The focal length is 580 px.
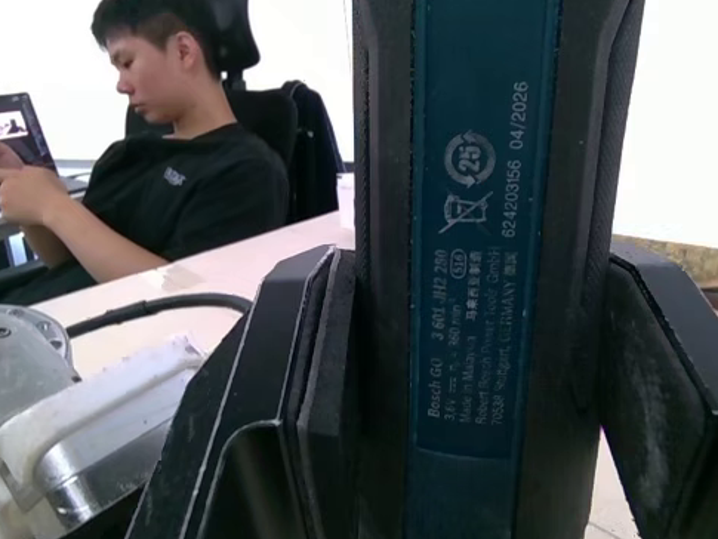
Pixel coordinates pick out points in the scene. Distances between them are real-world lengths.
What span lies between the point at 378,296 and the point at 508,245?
18 millimetres

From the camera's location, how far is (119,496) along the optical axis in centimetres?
12.4

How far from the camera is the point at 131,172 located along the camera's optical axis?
996 millimetres

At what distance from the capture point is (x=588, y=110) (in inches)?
2.41

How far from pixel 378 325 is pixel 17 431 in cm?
8.9

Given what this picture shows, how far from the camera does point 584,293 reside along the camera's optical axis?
7.0cm

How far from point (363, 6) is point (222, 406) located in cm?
4.6

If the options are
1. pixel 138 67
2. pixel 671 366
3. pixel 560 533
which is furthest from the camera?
pixel 138 67

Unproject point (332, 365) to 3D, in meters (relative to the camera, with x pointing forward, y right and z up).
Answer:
(0.066, -0.003, -0.011)

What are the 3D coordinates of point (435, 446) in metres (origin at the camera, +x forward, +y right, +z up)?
(0.078, 0.010, -0.024)

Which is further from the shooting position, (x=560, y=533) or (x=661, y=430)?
(x=560, y=533)

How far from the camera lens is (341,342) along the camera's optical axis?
70mm

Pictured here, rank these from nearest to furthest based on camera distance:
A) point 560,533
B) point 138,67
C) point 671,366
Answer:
1. point 671,366
2. point 560,533
3. point 138,67

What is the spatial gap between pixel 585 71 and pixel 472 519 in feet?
0.20

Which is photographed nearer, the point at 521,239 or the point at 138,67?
the point at 521,239

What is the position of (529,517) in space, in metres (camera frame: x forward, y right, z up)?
(0.081, 0.024, -0.035)

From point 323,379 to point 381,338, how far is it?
0.042 feet

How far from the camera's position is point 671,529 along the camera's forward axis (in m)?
0.06

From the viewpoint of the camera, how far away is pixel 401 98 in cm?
6.4

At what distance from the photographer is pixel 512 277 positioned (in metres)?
0.07

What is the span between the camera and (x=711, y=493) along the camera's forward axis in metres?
0.06
